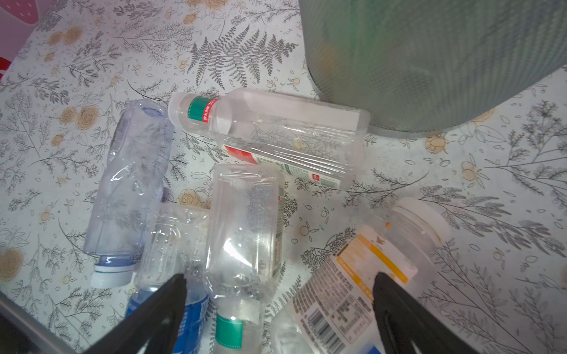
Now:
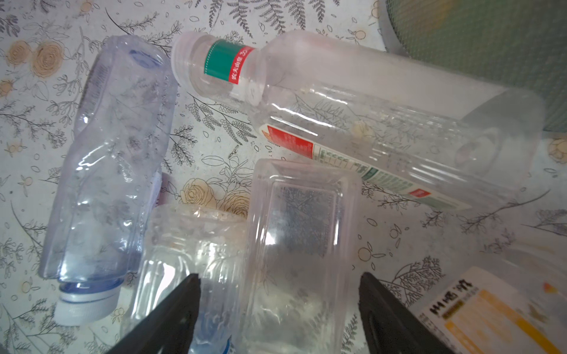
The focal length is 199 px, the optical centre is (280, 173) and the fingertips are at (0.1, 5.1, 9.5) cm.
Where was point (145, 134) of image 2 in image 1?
[152, 161]
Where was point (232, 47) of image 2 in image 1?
[204, 100]
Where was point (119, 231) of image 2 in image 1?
[133, 232]
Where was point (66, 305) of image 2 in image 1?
[98, 274]
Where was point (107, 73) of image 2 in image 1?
[128, 123]
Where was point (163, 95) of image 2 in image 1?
[164, 134]
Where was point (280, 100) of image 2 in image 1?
[243, 130]
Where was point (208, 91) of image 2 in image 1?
[193, 128]
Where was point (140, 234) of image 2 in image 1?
[147, 231]
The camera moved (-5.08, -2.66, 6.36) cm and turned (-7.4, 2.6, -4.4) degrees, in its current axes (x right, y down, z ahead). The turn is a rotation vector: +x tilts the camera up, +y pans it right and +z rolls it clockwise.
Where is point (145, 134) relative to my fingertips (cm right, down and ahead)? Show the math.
In image 1: (152, 161)
Lens distortion: small, but non-square pixels can throw off triangulation
Depth ≈ 15.7 cm
Right of the camera ≈ -10.6 cm
Down from the camera ≈ -2.9 cm
Offset = (right, down, depth) - fingertips = (-10.6, -2.9, 15.7) - (0.1, 5.1, 9.5) = (-10.7, -8.0, 6.2) cm
Would the fingertips close on that exact spot? no
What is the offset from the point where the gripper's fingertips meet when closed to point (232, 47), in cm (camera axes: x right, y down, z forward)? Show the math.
In image 1: (204, 100)
Lens distortion: small
With the camera's turn undone = (204, 100) rotated by (7.4, -2.6, 4.4) degrees = (196, 61)
Disparity in x = 196 - 232 = -36 px
Pixels from centre = 196 - 280 = -84 px
Depth = (focal length * move right - pixels from centre * move ahead) / disparity = (199 * (-5.08) - (-84) * 6.36) / (-36) = (-1010.92 - (-534.24)) / (-36) = -476.68 / (-36) = 13.2 cm
Right of the camera ≈ -3.1 cm
Down from the camera ≈ -7.9 cm
Offset = (right, down, depth) - fingertips = (-3.1, -7.9, 13.2) - (0.1, 5.1, 9.5) = (-3.2, -13.0, 3.7) cm
Would the fingertips close on that exact spot? no
